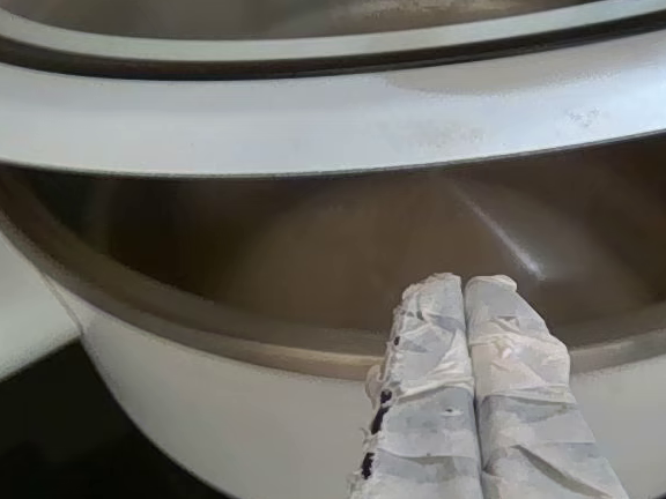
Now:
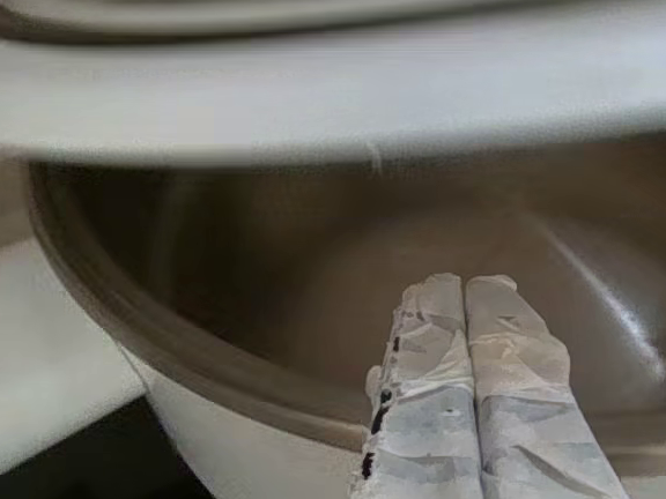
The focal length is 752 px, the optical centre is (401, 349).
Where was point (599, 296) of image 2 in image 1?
[517, 253]
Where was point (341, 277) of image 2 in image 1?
[276, 238]
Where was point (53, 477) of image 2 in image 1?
[0, 427]
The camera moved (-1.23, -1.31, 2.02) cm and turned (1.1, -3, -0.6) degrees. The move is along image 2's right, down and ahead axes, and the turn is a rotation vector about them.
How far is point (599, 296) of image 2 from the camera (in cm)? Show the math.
Match in image 1: (517, 253)
Lens distortion: small
Without the rotation = (517, 253) rotated by (-1.1, 3, 0.6) degrees = (558, 268)
Shift in x = 558 - 599 = -41 px
Pixels from centre = 558 - 401 = 157 px
Depth = (focal length * move right - pixels from centre * move ahead) / shift = (752 * (-1.23) - 157 * 2.02) / (-41) = (-924.96 - 317.14) / (-41) = -1242.1 / (-41) = 30.3 cm
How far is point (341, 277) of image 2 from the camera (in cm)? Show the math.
Match in image 1: (276, 238)
Lens distortion: small
Without the rotation = (276, 238) rotated by (-1.1, 3, 0.6) degrees = (318, 252)
Shift in y = 252 - 277 = -25 px
Pixels from centre = 252 - 349 = -97 px
Depth = (focal length * move down - pixels from centre * move ahead) / shift = (752 * (-1.31) - (-97) * 2.02) / (-25) = (-985.12 - (-195.94)) / (-25) = -789.18 / (-25) = 31.6 cm
